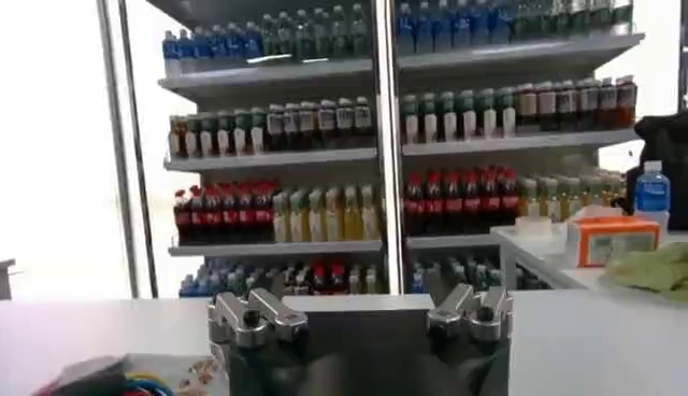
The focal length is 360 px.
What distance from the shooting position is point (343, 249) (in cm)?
138.9

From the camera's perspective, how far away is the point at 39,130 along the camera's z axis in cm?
214.9

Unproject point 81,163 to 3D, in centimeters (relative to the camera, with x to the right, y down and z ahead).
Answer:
(-163.9, -25.7, 216.3)

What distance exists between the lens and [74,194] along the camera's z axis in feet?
7.186

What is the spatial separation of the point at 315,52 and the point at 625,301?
1.309 metres

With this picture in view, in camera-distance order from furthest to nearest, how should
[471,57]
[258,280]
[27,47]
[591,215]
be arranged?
1. [27,47]
2. [258,280]
3. [471,57]
4. [591,215]

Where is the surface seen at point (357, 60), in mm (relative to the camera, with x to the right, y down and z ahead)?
(37, -566, 1399)

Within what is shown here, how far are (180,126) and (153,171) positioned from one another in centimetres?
79.5

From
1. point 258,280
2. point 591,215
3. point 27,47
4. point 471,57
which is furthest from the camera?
point 27,47

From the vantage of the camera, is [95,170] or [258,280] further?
[95,170]

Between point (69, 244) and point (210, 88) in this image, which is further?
point (69, 244)

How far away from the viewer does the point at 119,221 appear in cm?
217.1

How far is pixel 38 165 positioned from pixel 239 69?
169.8 cm

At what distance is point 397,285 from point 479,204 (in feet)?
1.439

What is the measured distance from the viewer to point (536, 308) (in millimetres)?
562

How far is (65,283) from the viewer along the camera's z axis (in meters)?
2.265

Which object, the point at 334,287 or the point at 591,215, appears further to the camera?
the point at 334,287

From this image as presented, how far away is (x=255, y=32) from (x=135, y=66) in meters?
1.002

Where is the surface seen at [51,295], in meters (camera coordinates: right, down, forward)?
(-1.922, 0.583, 2.279)

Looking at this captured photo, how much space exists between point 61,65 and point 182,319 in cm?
229.0

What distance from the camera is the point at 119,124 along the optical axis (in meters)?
2.108

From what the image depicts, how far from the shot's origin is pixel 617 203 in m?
1.126

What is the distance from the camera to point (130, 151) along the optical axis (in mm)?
2145
